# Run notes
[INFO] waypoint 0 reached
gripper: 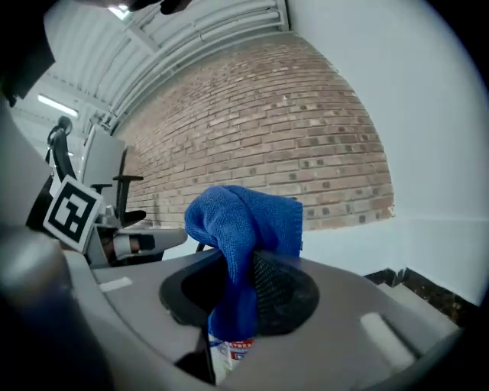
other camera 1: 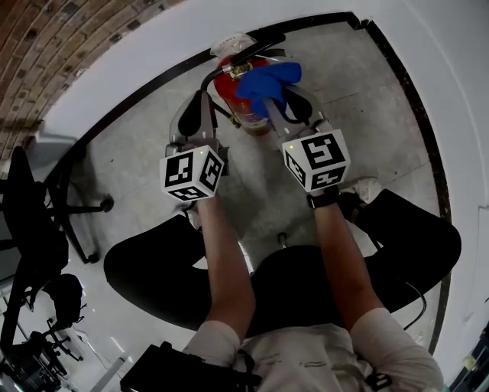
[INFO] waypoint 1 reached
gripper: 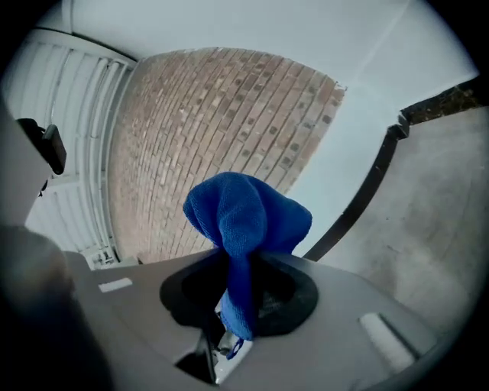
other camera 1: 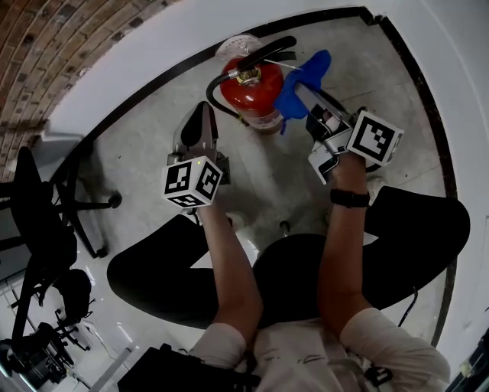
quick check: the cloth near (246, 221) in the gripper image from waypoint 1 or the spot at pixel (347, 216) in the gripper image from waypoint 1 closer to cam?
the cloth near (246, 221) in the gripper image from waypoint 1
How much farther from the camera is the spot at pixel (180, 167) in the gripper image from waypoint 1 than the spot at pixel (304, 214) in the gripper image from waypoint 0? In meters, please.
0.163 m
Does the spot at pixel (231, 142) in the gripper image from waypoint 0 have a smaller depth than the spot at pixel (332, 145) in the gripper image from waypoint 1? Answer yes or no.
no
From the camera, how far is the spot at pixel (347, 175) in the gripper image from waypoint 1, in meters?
0.374 m
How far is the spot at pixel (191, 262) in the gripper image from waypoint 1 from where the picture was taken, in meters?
0.064 m
